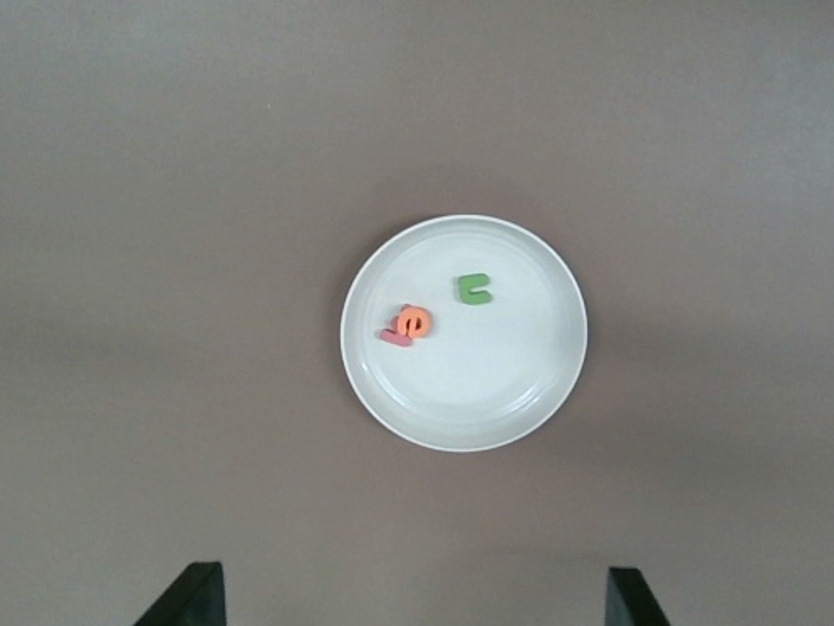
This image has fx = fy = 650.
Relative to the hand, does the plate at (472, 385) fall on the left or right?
right
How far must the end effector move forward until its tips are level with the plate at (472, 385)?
~393 millimeters
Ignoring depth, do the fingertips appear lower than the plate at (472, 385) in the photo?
yes
